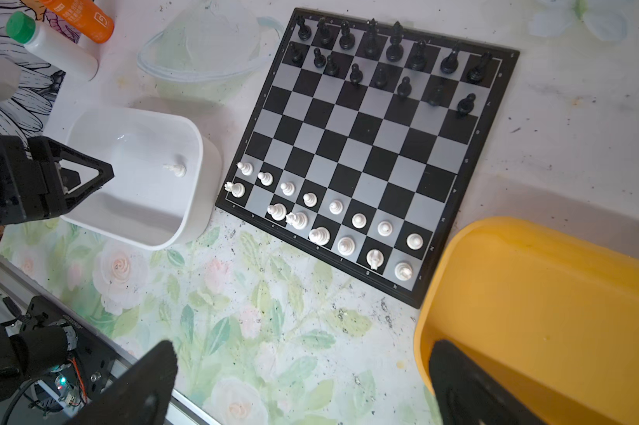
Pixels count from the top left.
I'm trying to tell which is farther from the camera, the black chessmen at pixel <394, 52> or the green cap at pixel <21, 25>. the green cap
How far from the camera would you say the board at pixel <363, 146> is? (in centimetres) 31.8 cm
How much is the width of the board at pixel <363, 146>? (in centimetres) 28.2 cm
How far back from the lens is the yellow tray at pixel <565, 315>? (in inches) 10.1 in
